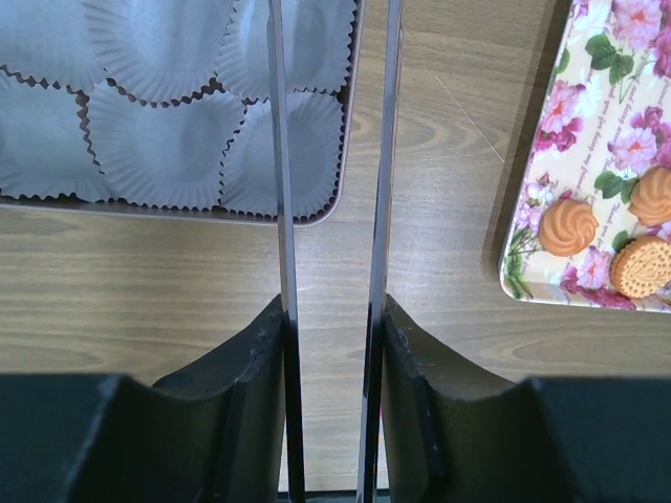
nearest to the jaws — the floral tray at (604, 125) or the orange swirl cookie at (567, 231)?
The orange swirl cookie
